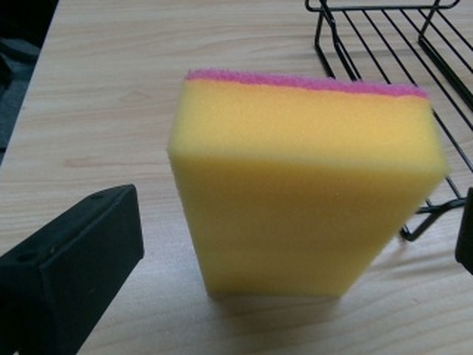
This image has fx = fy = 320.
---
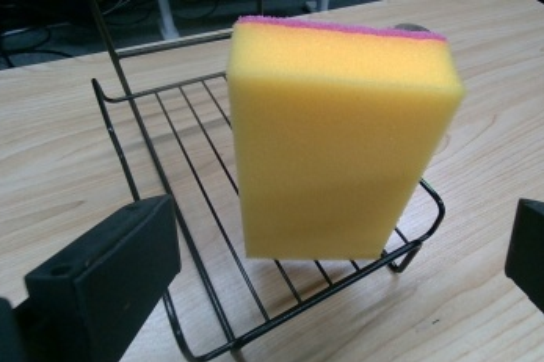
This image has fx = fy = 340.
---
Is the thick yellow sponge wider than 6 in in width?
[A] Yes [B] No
[B]

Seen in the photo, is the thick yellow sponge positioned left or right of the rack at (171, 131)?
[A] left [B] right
[B]

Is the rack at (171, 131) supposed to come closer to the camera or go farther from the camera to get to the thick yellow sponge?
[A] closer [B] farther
[A]

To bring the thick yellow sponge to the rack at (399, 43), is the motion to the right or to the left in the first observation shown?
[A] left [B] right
[B]

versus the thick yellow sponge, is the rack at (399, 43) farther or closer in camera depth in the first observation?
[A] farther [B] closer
[A]

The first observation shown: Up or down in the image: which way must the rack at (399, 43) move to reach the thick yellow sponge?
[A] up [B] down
[B]

